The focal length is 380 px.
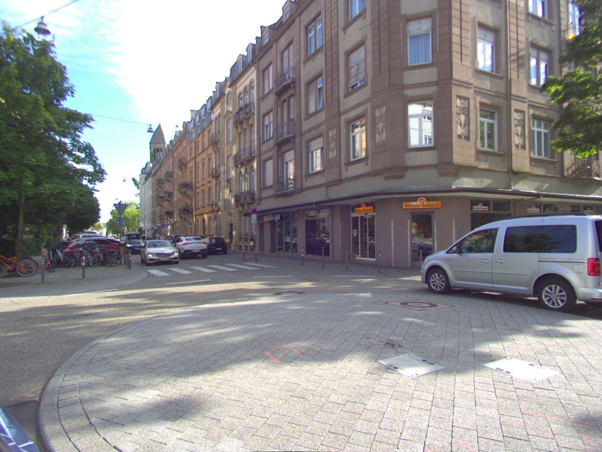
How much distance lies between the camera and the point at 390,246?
16.5 m

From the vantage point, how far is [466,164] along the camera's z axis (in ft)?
52.4

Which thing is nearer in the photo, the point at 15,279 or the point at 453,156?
the point at 15,279

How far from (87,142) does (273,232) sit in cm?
1475

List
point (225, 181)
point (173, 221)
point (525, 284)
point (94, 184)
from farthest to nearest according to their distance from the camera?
point (173, 221)
point (225, 181)
point (94, 184)
point (525, 284)

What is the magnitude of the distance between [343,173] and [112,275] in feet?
39.1

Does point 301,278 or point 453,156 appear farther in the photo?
point 453,156

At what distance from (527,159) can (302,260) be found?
1225cm

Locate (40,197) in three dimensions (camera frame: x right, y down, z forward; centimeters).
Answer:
(-1166, -121, 1657)

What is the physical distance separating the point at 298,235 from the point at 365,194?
8.42 meters

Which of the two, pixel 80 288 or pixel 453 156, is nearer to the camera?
pixel 80 288

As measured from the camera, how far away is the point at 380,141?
1710 cm

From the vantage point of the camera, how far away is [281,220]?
26.1m

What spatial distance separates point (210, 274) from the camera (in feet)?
48.8

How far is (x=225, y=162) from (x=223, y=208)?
4.56m

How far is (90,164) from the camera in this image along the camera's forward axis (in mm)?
15702

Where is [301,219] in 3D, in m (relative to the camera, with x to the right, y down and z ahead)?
(0.00, -0.41, 23.70)

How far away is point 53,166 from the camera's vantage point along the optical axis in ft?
52.5

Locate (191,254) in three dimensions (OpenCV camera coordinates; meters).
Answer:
(-7.57, 1.93, 25.82)

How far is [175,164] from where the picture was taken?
6231 cm

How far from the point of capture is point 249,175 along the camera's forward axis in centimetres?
3216

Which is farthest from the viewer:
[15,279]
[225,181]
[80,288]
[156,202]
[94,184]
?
[156,202]

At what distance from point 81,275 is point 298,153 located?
46.3 feet
